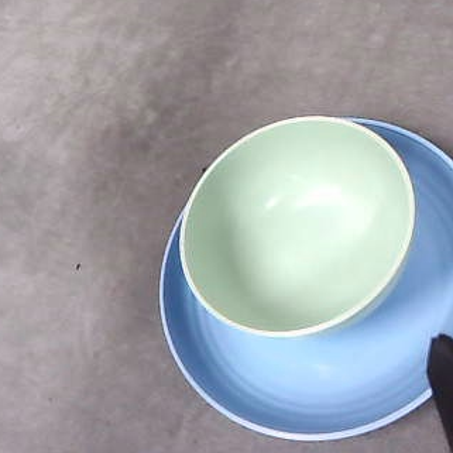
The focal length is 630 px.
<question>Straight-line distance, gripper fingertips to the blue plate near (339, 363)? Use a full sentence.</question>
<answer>The blue plate near (339, 363) is located 26.0cm from the end effector's fingertips.</answer>
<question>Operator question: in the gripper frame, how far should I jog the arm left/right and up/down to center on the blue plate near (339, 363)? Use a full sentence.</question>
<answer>In the end effector's frame, pointing the fingers straight at the blue plate near (339, 363) calls for a shift of 8.2cm right and 14.3cm down.</answer>
